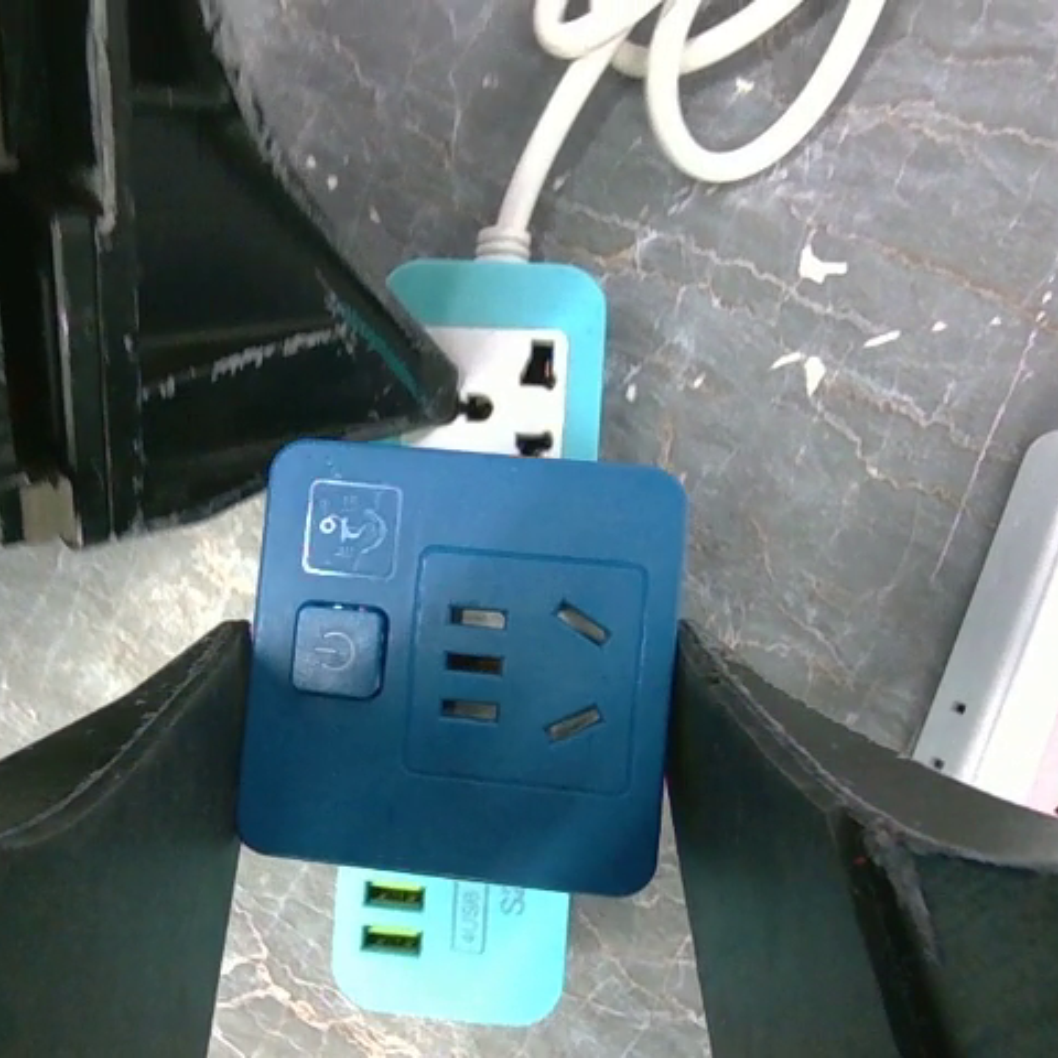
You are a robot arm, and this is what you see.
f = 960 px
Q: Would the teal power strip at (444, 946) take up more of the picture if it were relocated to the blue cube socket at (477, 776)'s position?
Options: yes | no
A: yes
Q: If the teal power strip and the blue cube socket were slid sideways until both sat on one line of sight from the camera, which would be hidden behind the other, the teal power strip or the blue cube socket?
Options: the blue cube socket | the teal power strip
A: the teal power strip
